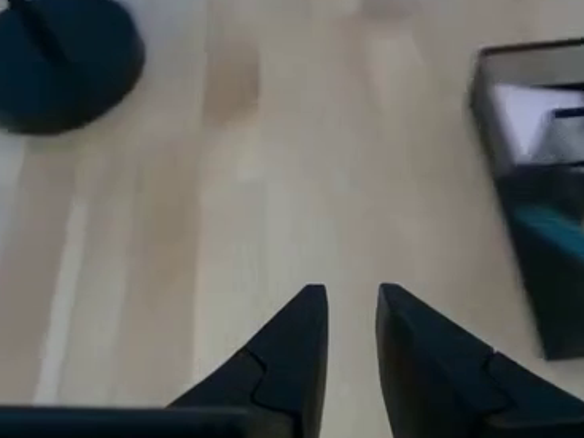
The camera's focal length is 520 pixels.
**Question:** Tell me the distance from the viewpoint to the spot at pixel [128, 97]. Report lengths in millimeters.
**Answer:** Roughly 443 mm.

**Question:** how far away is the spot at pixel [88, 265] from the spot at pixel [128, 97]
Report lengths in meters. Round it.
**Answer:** Roughly 0.16 m.

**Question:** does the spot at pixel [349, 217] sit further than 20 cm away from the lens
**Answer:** Yes.

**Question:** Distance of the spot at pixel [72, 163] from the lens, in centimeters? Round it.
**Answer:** Roughly 41 cm.

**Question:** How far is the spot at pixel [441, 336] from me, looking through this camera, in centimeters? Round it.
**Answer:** Roughly 8 cm.

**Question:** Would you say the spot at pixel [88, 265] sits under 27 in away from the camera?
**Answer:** Yes.

